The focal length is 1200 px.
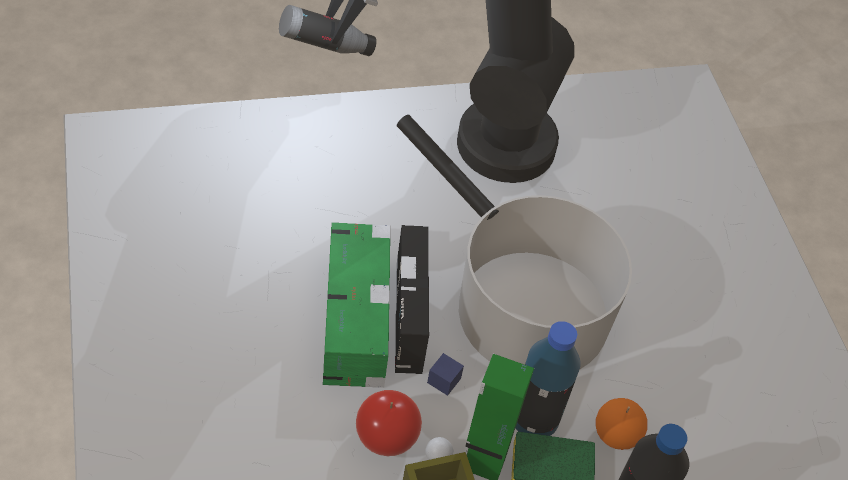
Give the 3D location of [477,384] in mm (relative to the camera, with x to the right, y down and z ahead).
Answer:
(65, 176, 1457)

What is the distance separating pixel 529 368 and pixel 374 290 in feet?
0.863

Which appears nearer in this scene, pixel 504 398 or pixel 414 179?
pixel 504 398

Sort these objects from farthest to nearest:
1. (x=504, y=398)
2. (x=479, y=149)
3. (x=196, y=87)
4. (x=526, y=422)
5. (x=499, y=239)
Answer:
(x=196, y=87)
(x=479, y=149)
(x=499, y=239)
(x=526, y=422)
(x=504, y=398)

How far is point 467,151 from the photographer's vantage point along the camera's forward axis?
165.5cm

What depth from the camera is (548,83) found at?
5.028ft

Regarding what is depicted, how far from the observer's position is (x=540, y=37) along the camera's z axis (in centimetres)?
150.6

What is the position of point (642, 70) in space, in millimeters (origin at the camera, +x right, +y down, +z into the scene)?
(334, -259, 1829)

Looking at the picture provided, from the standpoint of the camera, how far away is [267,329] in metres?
1.477

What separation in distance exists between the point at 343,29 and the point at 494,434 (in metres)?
0.633

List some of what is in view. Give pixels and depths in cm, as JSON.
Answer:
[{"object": "bottle", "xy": [323, 32], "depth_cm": 164.9}, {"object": "ball", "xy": [438, 448], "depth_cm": 136.3}]

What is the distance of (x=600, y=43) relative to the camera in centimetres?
308.7

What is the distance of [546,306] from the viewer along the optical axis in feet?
5.031

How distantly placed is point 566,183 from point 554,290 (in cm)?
19.1

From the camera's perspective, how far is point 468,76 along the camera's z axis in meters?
2.966

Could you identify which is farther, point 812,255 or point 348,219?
point 812,255

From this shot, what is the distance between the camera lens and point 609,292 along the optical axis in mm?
1523

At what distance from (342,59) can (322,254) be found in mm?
1481
